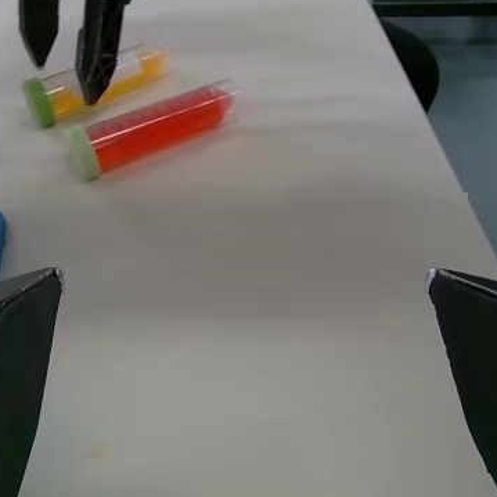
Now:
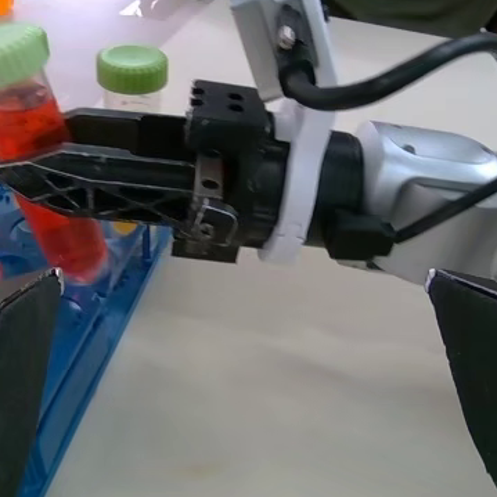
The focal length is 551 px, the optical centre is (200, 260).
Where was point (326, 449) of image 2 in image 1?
[206, 382]
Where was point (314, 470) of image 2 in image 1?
[201, 405]
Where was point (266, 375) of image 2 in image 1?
[135, 335]
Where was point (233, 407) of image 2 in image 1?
[112, 379]
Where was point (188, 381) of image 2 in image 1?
[63, 371]
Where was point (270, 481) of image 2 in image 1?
[163, 433]
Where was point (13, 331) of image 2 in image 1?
on the gripper
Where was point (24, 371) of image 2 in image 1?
on the gripper
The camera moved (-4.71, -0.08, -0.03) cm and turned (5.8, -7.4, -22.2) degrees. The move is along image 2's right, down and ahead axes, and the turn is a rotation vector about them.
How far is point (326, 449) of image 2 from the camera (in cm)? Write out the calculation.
Same point in image 1: (206, 382)
Lens distortion: small
With the camera's turn undone = (206, 382) rotated by (-5.8, 7.4, 22.2) degrees = (218, 448)
Parallax in x = 218 − 326 = -108 px
Pixels from centre = 218 − 200 = 18 px
Depth = (focal length × move right − pixels from centre × move ahead) / parallax = (551 × (-4.71) − 18 × (-0.03)) / (-108) = (-2595.21 − (-0.54)) / (-108) = -2594.67 / (-108) = 24.0 cm
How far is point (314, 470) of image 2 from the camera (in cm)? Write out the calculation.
Same point in image 1: (201, 405)
Lens distortion: small
With the camera's turn undone = (201, 405) rotated by (-5.8, 7.4, 22.2) degrees = (204, 469)
Parallax in x = 204 − 314 = -110 px
Pixels from centre = 204 − 200 = 4 px
Depth = (focal length × move right − pixels from centre × move ahead) / parallax = (551 × (-4.71) − 4 × (-0.03)) / (-110) = (-2595.21 − (-0.12)) / (-110) = -2595.09 / (-110) = 23.6 cm
